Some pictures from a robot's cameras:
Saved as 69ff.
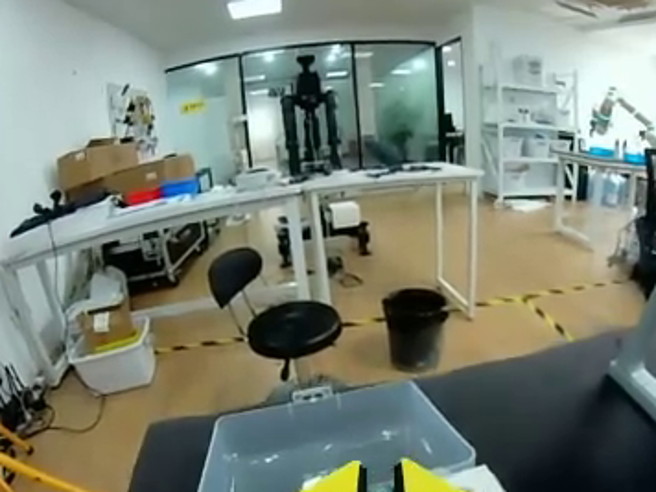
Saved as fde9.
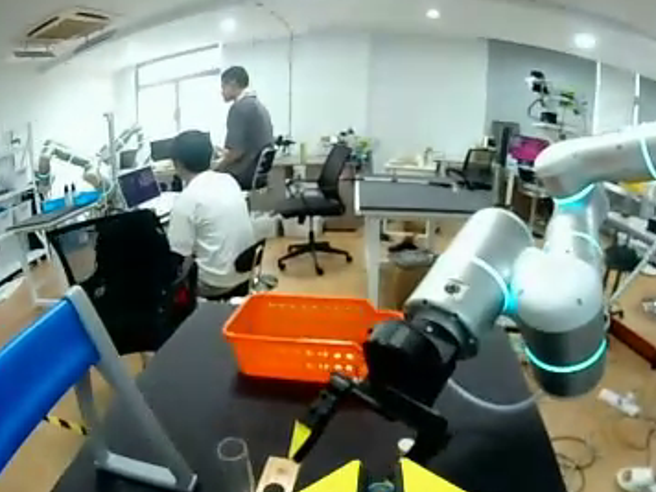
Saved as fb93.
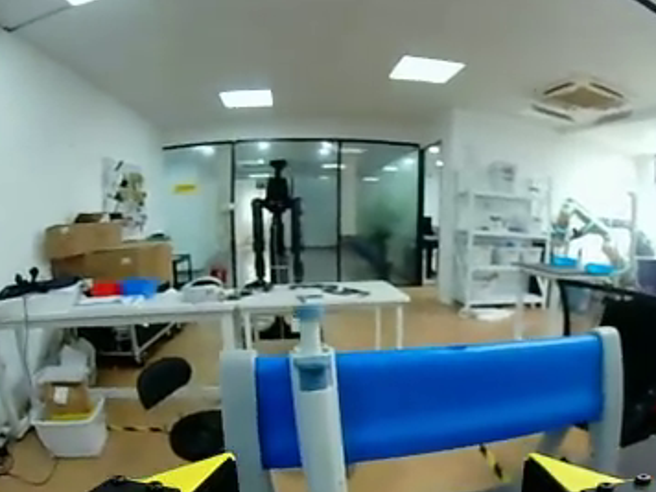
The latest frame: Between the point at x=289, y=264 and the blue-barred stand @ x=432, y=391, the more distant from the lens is the point at x=289, y=264.
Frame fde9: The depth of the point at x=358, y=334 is 0.7 m.
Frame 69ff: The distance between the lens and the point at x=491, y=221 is 3.5 m.
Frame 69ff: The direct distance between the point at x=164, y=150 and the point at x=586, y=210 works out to 5.4 m.
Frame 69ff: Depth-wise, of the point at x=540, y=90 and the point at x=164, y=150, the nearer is the point at x=540, y=90.
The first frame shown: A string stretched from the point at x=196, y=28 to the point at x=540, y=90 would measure 4.3 m.
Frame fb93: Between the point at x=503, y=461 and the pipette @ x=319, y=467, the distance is 1.8 m.
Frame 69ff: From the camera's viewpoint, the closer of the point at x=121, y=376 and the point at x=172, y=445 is the point at x=172, y=445.
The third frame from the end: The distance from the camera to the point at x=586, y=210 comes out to 3.7 m.
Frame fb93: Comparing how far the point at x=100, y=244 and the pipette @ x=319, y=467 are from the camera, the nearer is the pipette @ x=319, y=467.
